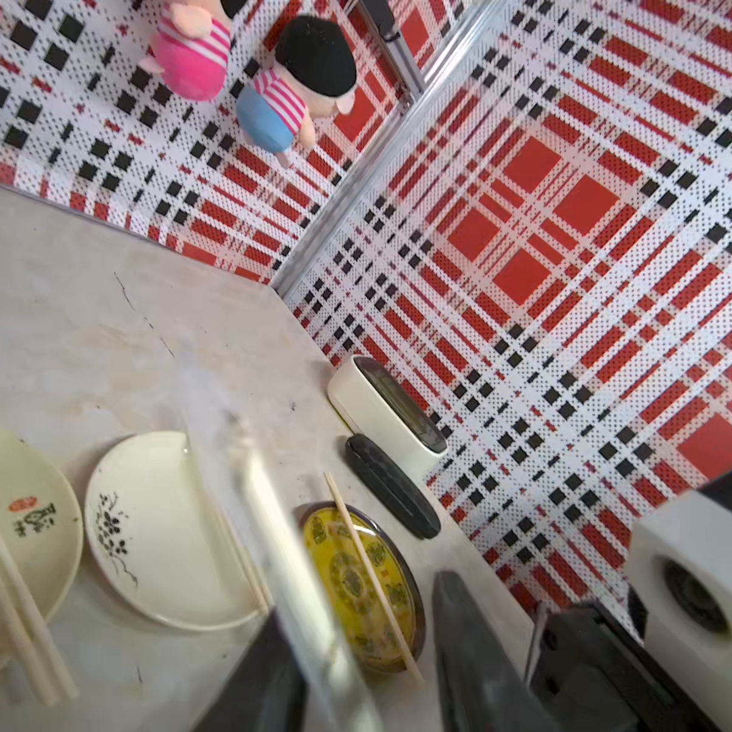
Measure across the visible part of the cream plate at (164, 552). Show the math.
Actual size ≈ 13.0 cm
Edges: (118, 445), (198, 630)
Apparent size = sqrt((198 - 118)^2 + (630 - 445)^2) = 202 px
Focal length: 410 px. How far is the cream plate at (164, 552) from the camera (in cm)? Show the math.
Distance = focal length * actual size / apparent size = 410 * 13.0 / 202 = 26.4 cm
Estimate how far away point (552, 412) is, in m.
0.659
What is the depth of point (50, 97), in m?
0.467
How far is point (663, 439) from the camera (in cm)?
59.2
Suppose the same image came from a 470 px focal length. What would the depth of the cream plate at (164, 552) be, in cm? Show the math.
Distance = focal length * actual size / apparent size = 470 * 13.0 / 202 = 30.2 cm
